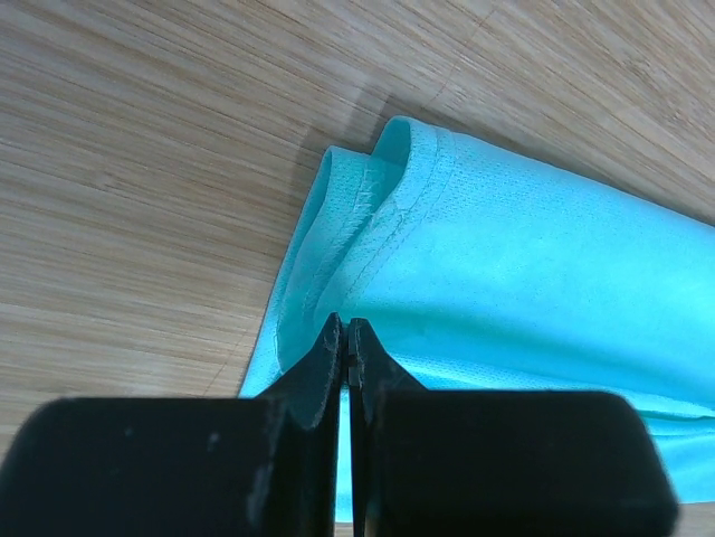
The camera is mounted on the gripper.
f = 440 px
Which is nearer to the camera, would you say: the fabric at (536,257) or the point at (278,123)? point at (278,123)
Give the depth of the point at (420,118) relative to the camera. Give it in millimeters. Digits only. 132
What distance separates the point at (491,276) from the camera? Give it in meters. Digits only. 0.170
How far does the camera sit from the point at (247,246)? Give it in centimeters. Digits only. 14.4
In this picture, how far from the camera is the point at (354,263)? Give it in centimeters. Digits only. 14.3
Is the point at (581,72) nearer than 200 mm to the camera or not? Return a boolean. True
